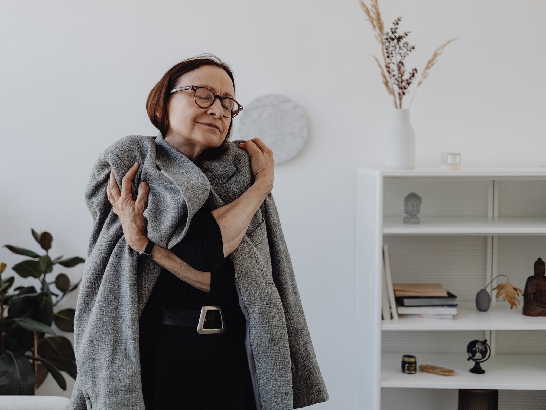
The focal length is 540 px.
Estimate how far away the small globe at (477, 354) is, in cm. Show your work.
Edge pixels: (478, 339), (478, 374)
Physical size ≈ 14.0 cm
Apparent size = 374 - 339 = 35 px
Depth = focal length * physical size / apparent size = 540 * 14.0 / 35 = 216.0 cm
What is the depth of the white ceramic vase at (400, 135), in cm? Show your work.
Edge pixels: (402, 108), (400, 168)
Physical size ≈ 24.7 cm
Apparent size = sqrt((402 - 400)^2 + (168 - 108)^2) = 60 px
Depth = focal length * physical size / apparent size = 540 * 24.7 / 60 = 222.3 cm
